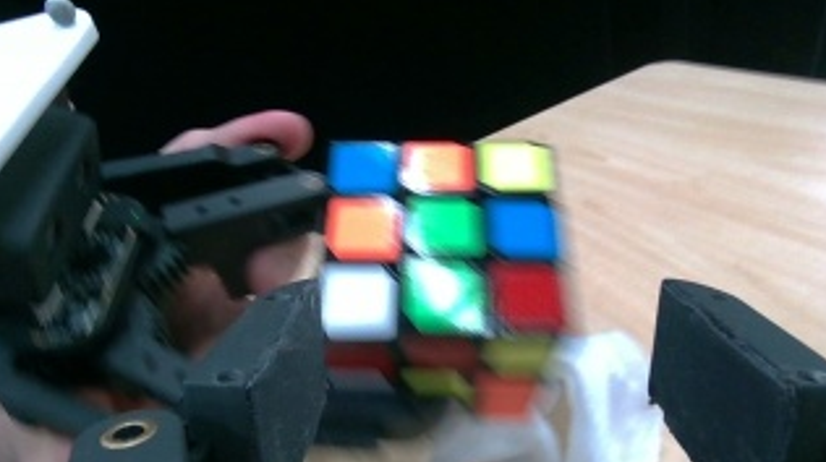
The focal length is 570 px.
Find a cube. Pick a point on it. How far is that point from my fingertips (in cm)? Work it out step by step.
Where the fingertips would meet: pixel (487, 317), depth: about 11.2 cm
Cube: pixel (445, 251), depth: about 13.0 cm
Ahead = object depth - fingertip depth = 13.0 - 11.2 = 1.8 cm
Right of the fingertips: about -0.8 cm
Down from the fingertips: about -1.4 cm
Straight-line distance = sqrt(ahead^2 + right^2 + down^2) = sqrt(1.8^2 + (-0.8)^2 + (-1.4)^2) = 2.4 cm
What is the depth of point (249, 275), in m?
0.193
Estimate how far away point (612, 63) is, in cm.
135.7
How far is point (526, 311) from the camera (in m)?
0.122
